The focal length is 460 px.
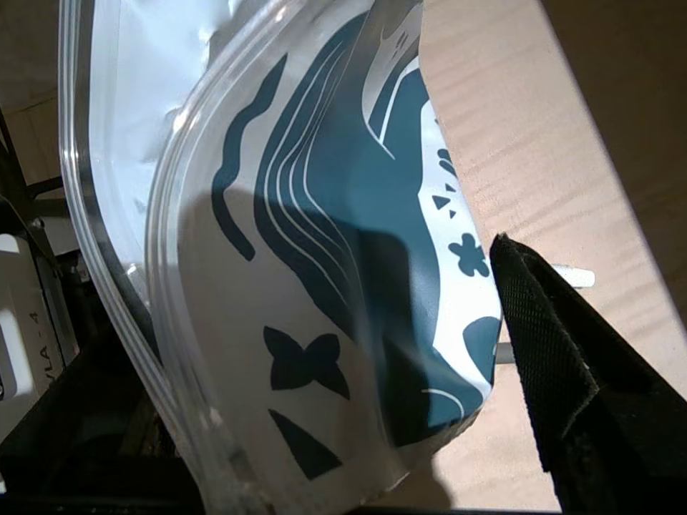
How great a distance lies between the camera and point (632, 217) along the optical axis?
263 millimetres

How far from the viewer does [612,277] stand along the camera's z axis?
25.8 cm

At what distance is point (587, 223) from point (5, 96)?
120.6 cm

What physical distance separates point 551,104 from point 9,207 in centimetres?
40.7

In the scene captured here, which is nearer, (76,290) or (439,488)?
(439,488)

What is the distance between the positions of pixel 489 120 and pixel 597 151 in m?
0.063

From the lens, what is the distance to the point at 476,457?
242 mm

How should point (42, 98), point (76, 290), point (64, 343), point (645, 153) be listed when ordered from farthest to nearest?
point (42, 98)
point (76, 290)
point (64, 343)
point (645, 153)

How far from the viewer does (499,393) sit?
9.64 inches

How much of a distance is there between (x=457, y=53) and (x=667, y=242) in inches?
6.11

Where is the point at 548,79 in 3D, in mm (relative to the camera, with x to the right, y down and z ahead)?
(114, -100, 266)

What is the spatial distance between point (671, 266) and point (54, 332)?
43.8 centimetres

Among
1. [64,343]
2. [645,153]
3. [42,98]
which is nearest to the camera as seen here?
[645,153]

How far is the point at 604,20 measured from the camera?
0.273 metres

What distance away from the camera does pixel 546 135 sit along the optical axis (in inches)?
10.32

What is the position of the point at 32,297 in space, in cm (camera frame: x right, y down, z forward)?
(-25.0, 3.2, 35.6)

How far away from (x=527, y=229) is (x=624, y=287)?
61 millimetres

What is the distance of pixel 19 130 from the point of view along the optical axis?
984 mm

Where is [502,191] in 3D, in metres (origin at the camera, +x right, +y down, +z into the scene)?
(0.086, -0.036, 0.257)

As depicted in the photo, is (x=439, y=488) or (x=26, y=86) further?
(x=26, y=86)

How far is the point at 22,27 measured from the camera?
100.2 cm

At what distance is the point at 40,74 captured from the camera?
99.2 centimetres

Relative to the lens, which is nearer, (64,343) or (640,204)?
(640,204)
